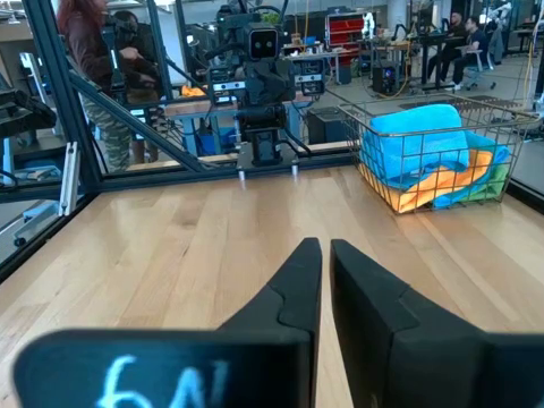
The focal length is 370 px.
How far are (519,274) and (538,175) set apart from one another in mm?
3114

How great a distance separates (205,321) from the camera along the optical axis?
0.37 meters

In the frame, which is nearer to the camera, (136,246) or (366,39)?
(136,246)

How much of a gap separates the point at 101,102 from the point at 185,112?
4.025ft

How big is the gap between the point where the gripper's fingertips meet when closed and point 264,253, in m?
0.38

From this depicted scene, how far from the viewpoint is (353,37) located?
421.2cm

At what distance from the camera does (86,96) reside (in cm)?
70.0

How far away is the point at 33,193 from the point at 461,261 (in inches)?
31.69

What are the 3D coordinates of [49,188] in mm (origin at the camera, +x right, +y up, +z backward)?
(-464, 32, -780)

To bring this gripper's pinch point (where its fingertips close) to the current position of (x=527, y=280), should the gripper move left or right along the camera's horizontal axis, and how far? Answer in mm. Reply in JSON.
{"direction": "right", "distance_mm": 247}

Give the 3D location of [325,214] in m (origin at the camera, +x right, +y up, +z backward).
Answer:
(0.083, -0.017, -0.566)

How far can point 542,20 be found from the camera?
10.947ft

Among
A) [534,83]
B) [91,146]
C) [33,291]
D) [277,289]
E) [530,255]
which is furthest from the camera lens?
[534,83]

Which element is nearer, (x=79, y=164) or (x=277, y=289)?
(x=277, y=289)

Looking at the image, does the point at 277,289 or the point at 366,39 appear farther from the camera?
the point at 366,39

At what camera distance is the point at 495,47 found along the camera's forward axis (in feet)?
13.10

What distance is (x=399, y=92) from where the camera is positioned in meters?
4.25

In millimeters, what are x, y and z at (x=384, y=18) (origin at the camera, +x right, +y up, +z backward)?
(1324, 2171, -4255)

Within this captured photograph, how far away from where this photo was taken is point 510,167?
0.53 meters

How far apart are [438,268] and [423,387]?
394 mm

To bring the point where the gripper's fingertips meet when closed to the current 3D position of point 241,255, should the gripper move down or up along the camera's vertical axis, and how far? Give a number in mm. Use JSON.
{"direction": "down", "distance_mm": 49}

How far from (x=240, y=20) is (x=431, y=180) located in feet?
1.23

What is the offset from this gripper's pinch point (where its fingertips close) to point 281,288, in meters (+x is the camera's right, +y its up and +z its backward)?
(-0.012, 0.001, 0.032)

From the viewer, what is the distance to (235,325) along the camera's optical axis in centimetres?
6.1

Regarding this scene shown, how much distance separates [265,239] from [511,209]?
1.157 feet

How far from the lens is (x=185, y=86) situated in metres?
2.23

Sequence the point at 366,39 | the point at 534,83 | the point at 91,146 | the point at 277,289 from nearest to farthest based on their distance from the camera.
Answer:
the point at 277,289, the point at 91,146, the point at 534,83, the point at 366,39
